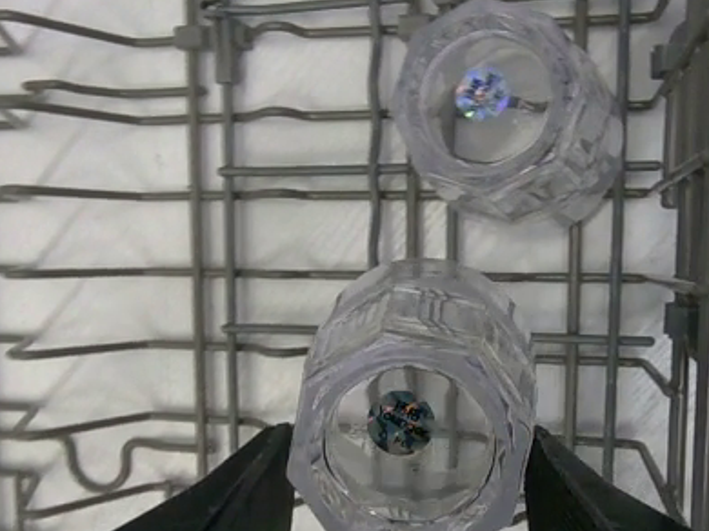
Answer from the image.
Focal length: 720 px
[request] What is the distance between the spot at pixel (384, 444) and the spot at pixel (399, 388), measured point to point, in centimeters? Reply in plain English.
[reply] Around 1.2 centimeters.
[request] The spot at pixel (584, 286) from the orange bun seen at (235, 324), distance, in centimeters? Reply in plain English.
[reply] I can't answer that: there isn't an orange bun in the photo.
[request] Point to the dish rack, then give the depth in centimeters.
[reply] (700, 168), 15.6 centimeters
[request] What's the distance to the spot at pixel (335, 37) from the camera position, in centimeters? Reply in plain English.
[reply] Estimated at 26.8 centimeters.
